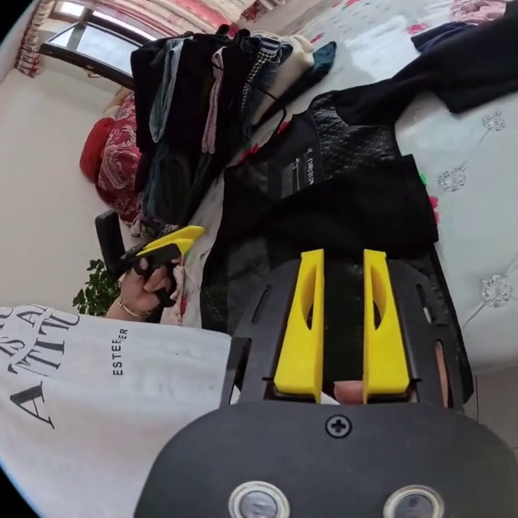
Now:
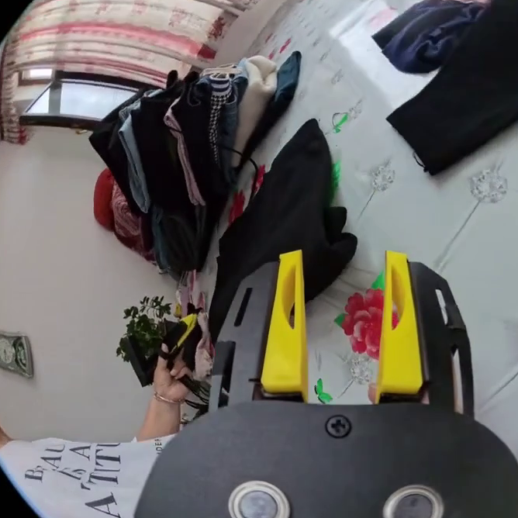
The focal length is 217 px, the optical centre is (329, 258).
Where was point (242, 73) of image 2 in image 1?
[288, 42]
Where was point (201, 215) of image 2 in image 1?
[202, 167]
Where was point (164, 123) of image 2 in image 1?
[211, 60]
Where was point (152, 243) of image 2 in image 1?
[143, 186]
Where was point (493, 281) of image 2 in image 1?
[503, 171]
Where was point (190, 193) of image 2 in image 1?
[204, 137]
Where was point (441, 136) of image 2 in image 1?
[461, 96]
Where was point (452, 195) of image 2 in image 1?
[469, 127]
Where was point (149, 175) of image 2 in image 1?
[175, 104]
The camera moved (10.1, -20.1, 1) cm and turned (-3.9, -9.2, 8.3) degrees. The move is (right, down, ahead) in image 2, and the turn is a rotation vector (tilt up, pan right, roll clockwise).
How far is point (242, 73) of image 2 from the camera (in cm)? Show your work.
Same point in image 1: (288, 42)
Lens distortion: too large to triangulate
Estimated depth ≈ 49.6 cm
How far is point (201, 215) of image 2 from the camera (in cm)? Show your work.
Same point in image 1: (202, 167)
Lens distortion: too large to triangulate
Estimated depth ≈ 89.1 cm
